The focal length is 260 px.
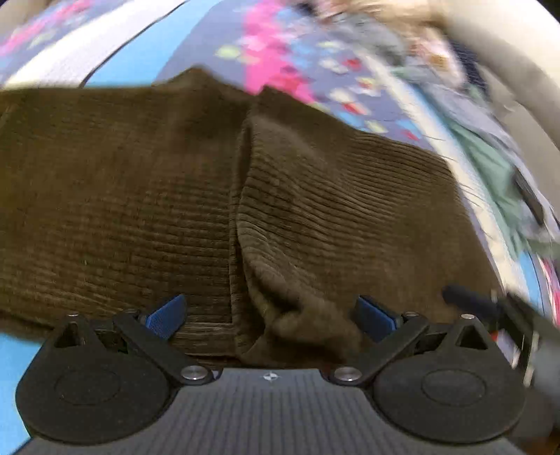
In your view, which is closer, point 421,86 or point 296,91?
point 296,91

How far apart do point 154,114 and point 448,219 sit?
31.5 cm

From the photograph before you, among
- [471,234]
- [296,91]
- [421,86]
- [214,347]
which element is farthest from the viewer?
[421,86]

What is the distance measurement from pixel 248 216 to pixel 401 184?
0.569 ft

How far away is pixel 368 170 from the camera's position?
0.764ft

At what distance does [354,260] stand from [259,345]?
9.3 centimetres

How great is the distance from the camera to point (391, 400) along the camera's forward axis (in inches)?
1.83

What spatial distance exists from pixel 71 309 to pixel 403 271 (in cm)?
23.4

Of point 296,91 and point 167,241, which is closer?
point 167,241

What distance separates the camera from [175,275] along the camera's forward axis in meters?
0.138

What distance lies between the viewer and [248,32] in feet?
1.569

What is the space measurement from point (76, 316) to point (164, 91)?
0.205 meters

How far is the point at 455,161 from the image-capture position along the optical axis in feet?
1.533

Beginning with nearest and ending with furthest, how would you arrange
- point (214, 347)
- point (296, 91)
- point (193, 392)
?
point (193, 392)
point (214, 347)
point (296, 91)

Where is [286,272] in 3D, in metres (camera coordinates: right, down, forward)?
(0.008, 0.022, 0.153)

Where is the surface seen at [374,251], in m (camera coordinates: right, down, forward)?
(0.080, 0.014, 0.193)

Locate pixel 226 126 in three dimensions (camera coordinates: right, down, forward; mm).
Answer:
(-40, -93, 211)

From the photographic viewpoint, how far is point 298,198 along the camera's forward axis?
173 mm

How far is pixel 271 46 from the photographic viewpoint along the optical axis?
1.487 ft

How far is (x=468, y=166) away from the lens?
49.8 cm

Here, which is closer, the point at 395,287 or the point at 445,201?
the point at 395,287

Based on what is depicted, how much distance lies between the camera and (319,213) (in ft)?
0.592

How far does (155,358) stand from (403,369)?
2.73 inches
